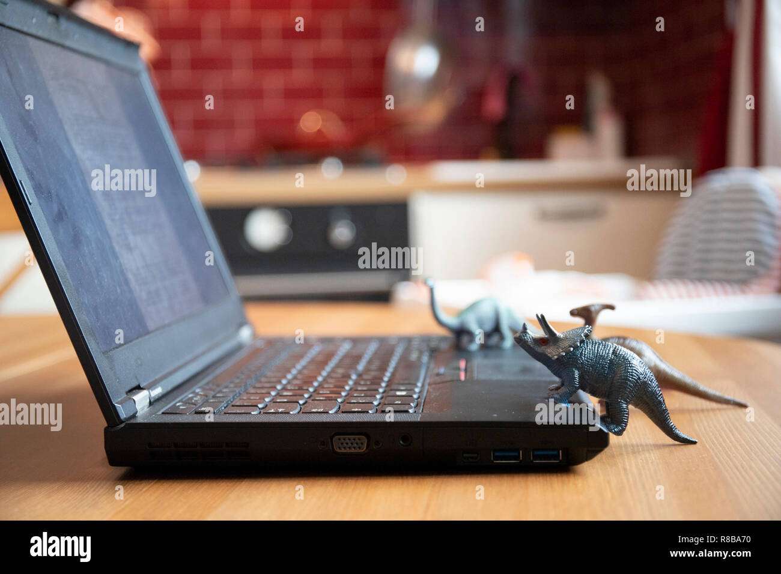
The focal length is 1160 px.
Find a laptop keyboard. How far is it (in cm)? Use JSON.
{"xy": [321, 379], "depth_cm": 59.2}
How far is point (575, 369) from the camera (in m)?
0.518
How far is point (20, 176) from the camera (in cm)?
50.5
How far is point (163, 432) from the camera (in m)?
0.509
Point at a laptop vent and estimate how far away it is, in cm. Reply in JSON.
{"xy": [198, 451], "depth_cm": 51.2}
